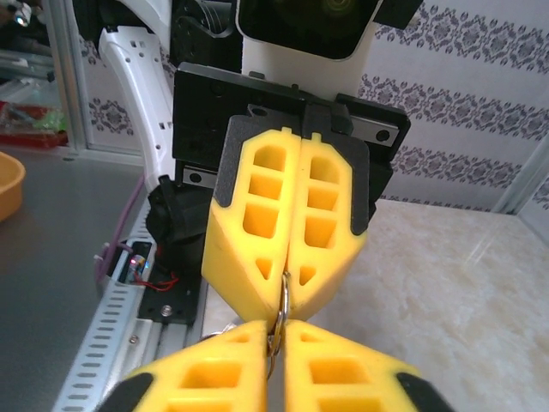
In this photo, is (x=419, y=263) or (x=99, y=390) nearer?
(x=99, y=390)

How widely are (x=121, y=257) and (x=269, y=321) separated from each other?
17.70 inches

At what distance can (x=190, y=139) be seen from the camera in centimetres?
14.6

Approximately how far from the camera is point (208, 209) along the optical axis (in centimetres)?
40.7

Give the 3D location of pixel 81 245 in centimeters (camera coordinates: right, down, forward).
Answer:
(-27.9, 5.2, 48.4)

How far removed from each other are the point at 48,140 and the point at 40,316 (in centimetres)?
42.3

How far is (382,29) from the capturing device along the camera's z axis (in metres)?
0.61

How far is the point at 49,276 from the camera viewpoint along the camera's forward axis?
17.04 inches

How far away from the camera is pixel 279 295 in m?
0.09

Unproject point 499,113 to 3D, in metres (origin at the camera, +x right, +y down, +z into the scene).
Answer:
(0.487, -0.208, 0.723)

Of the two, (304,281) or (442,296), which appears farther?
(442,296)

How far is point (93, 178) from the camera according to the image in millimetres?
615

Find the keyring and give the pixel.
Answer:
[284,303]

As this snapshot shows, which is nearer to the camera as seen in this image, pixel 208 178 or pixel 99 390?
pixel 208 178

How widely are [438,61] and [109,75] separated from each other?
629mm

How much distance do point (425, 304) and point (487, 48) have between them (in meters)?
0.50

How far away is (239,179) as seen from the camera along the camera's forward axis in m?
0.11

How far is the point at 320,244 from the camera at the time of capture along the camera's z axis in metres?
0.11
